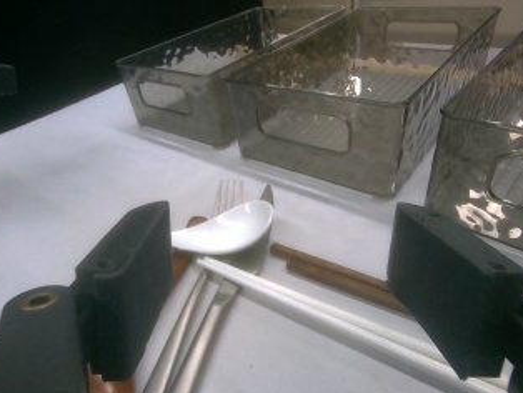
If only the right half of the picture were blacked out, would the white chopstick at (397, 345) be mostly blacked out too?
Yes.

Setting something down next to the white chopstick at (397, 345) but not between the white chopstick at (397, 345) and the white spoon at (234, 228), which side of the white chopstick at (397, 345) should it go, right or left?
Right.

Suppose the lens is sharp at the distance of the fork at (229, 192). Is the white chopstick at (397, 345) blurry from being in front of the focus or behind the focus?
In front of the focus.

